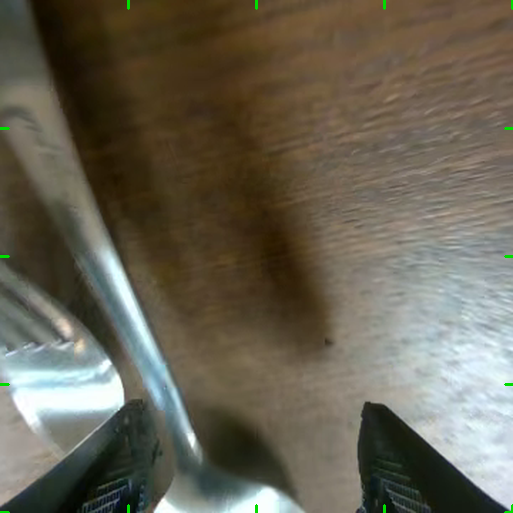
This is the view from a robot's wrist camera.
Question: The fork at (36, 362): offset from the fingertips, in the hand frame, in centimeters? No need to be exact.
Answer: left: 5 cm / up: 0 cm / forward: 2 cm

